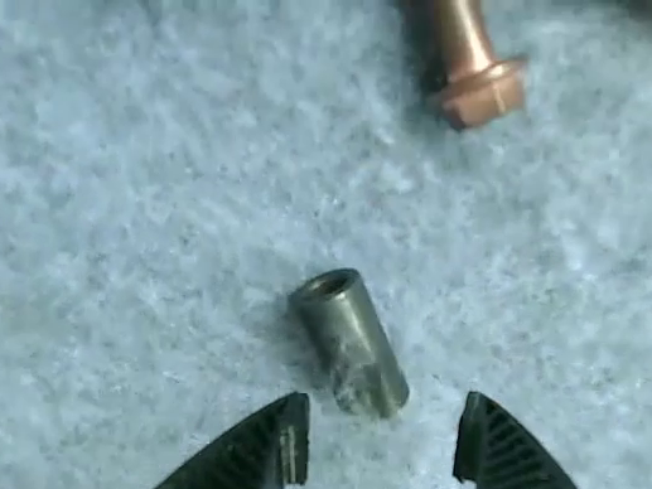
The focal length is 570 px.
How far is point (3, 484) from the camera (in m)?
0.165
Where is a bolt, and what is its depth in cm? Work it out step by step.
Pixel: (482, 91)
Edge pixels: (444, 64), (524, 63)
Span in pixels = sqrt((524 - 444)^2 + (64 - 63)^2) = 80 px
Real span ≈ 1.5 cm
Depth = focal length * real span / span in pixels = 570 * 1.5 / 80 = 10.7 cm
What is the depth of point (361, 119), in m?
0.123
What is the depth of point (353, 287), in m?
0.128
